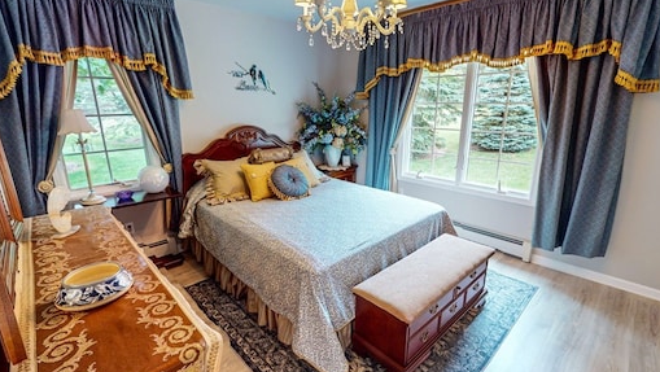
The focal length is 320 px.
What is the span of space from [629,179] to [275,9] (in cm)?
338

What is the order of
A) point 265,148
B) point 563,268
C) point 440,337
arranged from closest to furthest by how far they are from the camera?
point 440,337
point 563,268
point 265,148

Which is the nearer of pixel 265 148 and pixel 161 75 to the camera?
pixel 161 75

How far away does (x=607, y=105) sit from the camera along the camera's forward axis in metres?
2.43

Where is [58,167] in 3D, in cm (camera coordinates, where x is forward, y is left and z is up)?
(254, 215, 14)

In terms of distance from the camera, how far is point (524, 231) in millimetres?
3100

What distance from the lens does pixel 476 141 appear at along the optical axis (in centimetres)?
332

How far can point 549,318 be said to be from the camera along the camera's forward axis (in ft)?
7.65

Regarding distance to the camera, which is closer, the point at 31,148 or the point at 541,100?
the point at 31,148

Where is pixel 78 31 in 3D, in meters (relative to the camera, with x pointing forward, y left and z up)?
(2.39, 1.88, 1.15)

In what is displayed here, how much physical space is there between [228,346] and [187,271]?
43.9 inches

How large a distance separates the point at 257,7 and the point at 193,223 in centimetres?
215

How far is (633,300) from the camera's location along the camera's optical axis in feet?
8.30

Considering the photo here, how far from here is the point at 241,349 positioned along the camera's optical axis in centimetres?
201

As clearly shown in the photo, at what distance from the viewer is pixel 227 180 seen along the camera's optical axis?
287cm

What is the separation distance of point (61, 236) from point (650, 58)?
12.2 feet

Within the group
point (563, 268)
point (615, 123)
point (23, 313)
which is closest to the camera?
point (23, 313)

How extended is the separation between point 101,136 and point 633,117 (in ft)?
13.8

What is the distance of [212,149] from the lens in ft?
10.6

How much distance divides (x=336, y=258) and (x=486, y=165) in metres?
2.16

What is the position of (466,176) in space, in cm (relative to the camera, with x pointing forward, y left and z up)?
(345, -143, 10)

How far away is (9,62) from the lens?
2.11 meters

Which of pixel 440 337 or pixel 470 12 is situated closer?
pixel 440 337
